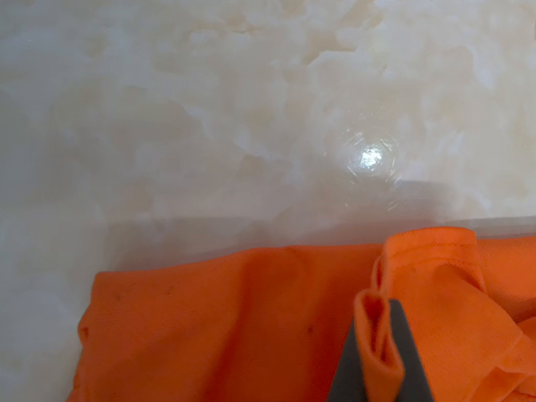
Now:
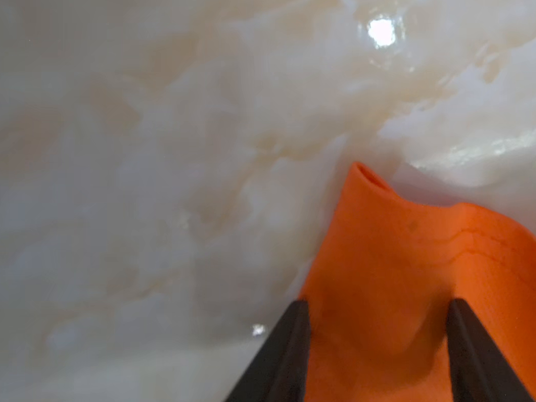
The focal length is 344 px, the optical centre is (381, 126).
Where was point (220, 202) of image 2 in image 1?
[290, 3]
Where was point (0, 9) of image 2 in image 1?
out of view
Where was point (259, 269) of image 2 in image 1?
[297, 46]
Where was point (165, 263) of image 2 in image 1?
[254, 22]
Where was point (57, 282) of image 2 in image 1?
[204, 9]
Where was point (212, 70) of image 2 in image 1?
out of view
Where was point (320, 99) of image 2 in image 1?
out of view
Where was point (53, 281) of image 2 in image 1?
[202, 7]
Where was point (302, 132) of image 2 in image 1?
out of view
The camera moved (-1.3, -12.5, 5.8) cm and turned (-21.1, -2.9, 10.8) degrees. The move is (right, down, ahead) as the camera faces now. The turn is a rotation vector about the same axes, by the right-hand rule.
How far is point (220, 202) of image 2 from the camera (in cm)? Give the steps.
In image 1: (290, 3)
Lens distortion: small, but non-square pixels can throw off triangulation
Depth by eye: about 8.6 cm
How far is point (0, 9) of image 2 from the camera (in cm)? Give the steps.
In image 1: out of view, so can't triangulate
Depth by eye: about 6.8 cm
